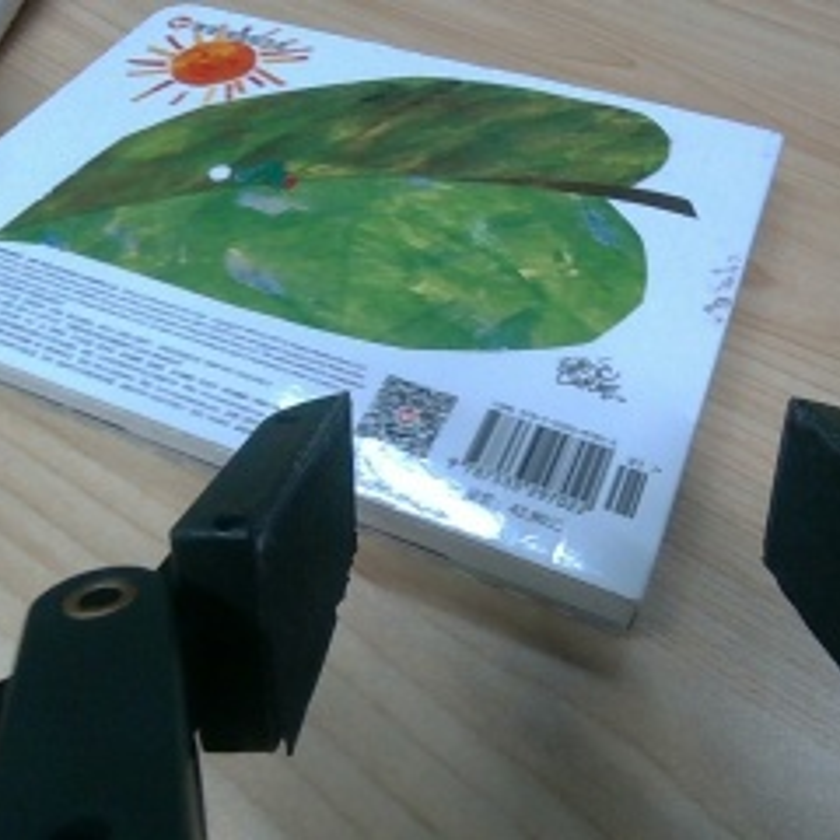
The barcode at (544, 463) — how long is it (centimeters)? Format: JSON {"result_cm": 2.4}
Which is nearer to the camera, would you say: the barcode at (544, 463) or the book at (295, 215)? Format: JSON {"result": "barcode"}
